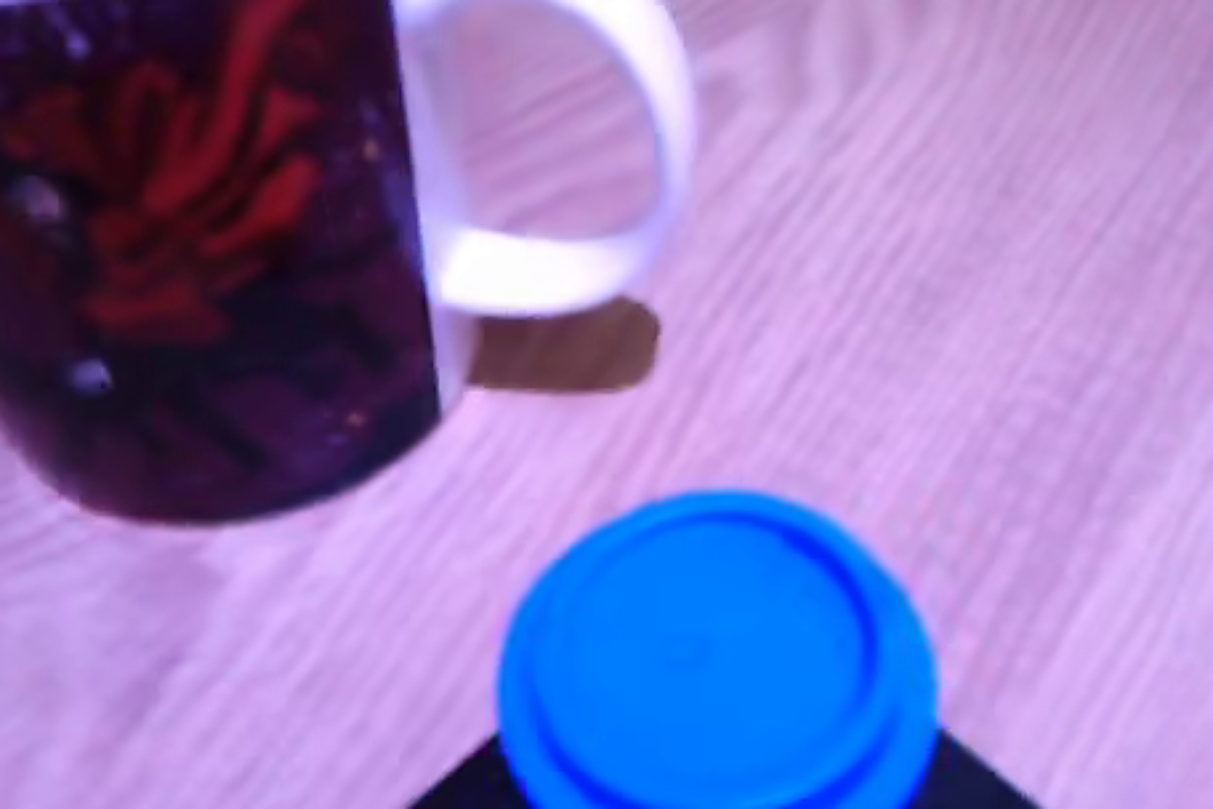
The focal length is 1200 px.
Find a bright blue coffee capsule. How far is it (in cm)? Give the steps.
Pixel: (719, 685)
Edge pixels: (498, 697), (937, 697)
Size in pixels = 937 - 498 = 439 px
Physical size: about 3.2 cm
Depth = focal length * physical size / size in pixels = 1200 * 3.2 / 439 = 8.7 cm
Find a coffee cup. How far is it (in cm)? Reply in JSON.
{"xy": [152, 222], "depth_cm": 12.4}
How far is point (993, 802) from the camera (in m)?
0.096
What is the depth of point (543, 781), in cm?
8.5
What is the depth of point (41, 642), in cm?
15.3
